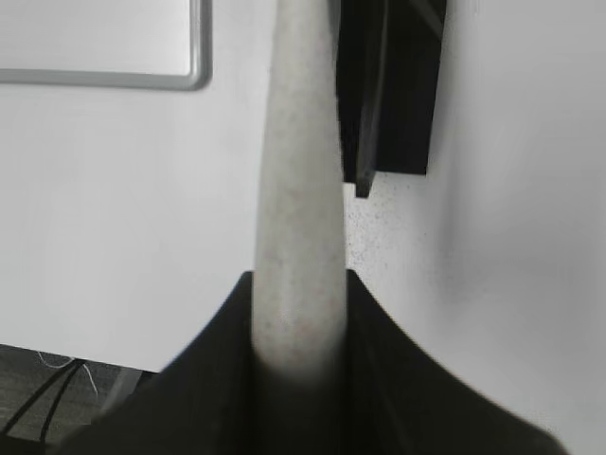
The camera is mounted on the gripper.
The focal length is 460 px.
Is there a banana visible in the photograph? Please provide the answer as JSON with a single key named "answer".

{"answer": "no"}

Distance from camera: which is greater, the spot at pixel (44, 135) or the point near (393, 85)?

The spot at pixel (44, 135)

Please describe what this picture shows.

The picture shows a blurry, pale, elongated object in the foreground with dark gripper parts near its lower end, above a white surface on which a black object and the corner of a silver-edged item are visible.

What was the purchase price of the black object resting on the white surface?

The price of the black object cannot be determined from the photograph.

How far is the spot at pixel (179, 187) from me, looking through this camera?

About 30.9 cm

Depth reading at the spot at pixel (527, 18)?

About 25.4 cm

